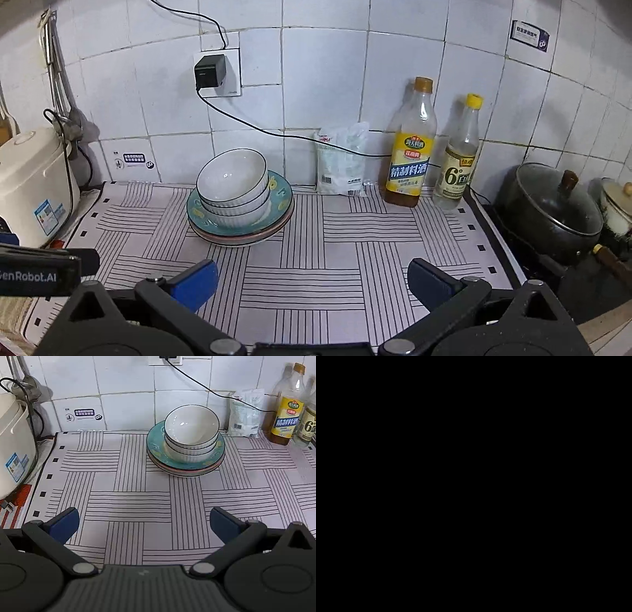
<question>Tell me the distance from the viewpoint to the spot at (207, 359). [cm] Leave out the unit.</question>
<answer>43.8</answer>
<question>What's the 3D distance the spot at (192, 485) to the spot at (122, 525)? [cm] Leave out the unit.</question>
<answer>18.2</answer>
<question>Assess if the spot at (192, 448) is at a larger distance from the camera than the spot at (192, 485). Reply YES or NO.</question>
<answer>NO</answer>
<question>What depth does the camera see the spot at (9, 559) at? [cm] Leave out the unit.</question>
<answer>5.6</answer>
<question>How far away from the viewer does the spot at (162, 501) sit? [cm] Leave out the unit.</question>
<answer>44.6</answer>
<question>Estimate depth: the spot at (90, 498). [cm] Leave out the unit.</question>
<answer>45.0</answer>
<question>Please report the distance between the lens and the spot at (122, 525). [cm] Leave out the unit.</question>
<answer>41.0</answer>
